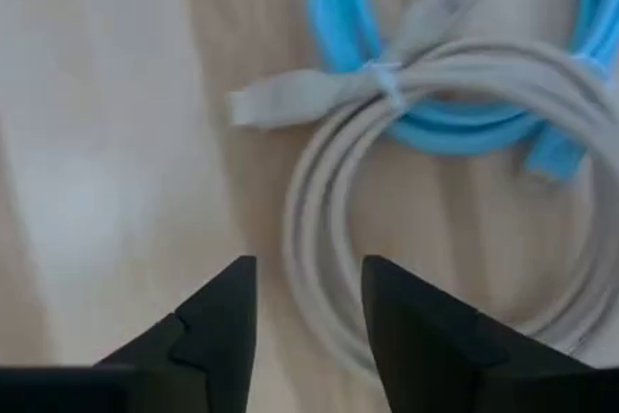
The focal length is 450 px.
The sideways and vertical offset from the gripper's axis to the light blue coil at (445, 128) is 6.2 cm to the right and 2.0 cm up.
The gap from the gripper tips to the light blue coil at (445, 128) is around 11.1 cm.
